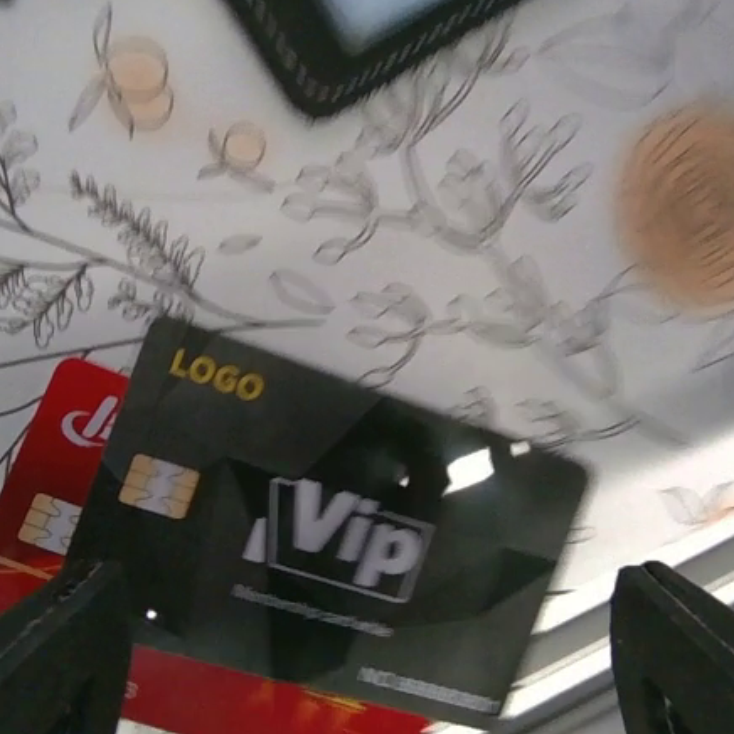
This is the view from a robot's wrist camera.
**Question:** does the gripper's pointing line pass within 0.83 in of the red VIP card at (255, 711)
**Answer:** no

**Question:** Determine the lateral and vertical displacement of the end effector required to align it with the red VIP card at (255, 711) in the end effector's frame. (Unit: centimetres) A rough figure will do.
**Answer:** Move 2 cm to the left and 4 cm down.

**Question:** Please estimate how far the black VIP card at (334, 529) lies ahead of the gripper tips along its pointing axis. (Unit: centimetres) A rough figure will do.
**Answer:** That'd be 3 cm.

